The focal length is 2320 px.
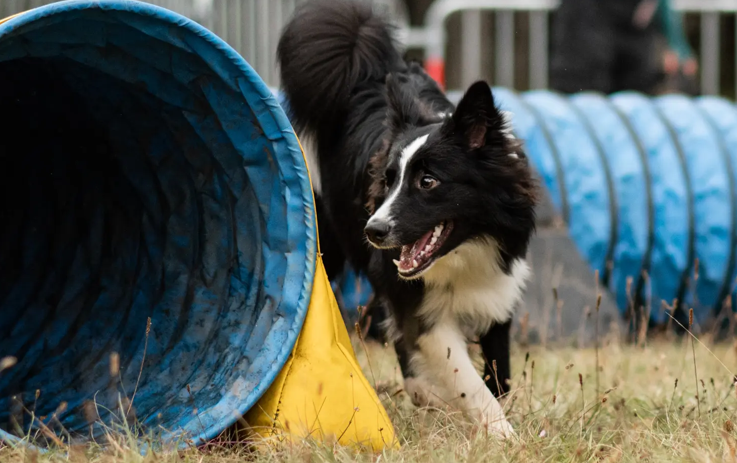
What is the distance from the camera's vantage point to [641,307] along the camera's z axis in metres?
10.2

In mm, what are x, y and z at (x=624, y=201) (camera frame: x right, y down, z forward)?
(1373, -159, 12503)

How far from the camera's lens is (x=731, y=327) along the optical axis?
34.1ft

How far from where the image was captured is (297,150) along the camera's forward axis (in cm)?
746

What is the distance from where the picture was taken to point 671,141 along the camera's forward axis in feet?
42.5

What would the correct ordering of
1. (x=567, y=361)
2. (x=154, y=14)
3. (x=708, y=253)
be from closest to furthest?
(x=154, y=14) < (x=567, y=361) < (x=708, y=253)

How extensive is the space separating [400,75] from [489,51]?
16.8 m

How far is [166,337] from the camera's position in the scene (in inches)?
330

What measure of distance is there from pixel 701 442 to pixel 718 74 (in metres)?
17.8

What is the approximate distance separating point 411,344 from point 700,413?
54.6 inches

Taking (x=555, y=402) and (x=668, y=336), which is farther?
(x=668, y=336)

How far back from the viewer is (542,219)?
1208cm

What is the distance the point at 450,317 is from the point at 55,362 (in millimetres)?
1493

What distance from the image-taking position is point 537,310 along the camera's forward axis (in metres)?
12.2

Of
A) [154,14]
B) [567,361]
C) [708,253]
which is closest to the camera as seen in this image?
[154,14]

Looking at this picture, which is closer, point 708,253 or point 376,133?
point 376,133

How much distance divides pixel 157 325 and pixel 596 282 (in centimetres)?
295

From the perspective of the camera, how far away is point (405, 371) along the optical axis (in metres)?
8.59

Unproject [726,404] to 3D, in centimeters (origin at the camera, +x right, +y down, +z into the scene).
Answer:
(124, 60, 808)

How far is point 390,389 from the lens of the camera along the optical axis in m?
8.84

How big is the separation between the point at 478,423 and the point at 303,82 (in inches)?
97.3

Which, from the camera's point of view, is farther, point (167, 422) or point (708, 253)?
point (708, 253)

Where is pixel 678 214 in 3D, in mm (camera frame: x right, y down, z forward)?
(1667, -91, 12539)
